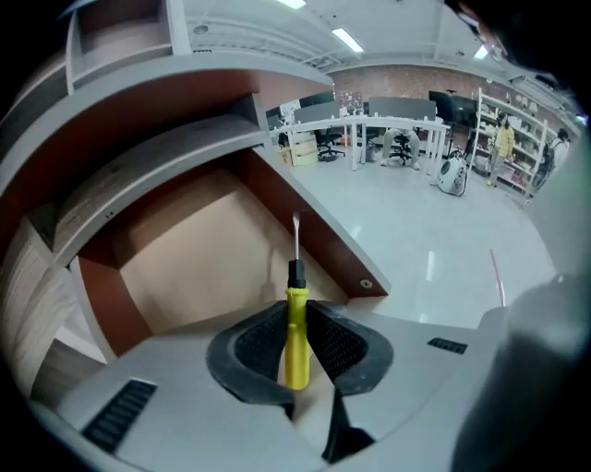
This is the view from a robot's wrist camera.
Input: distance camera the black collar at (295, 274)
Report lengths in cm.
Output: About 11.1 centimetres from the camera.
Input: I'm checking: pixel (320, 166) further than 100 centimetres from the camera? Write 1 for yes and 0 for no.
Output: 1
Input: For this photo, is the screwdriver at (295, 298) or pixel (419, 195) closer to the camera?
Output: Pretty sure it's the screwdriver at (295, 298).
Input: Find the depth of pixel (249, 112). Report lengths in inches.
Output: That's 4.2 inches.
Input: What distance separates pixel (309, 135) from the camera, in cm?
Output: It's roughly 237.9 centimetres from the lens.
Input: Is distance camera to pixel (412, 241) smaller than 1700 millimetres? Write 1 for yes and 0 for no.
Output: 1
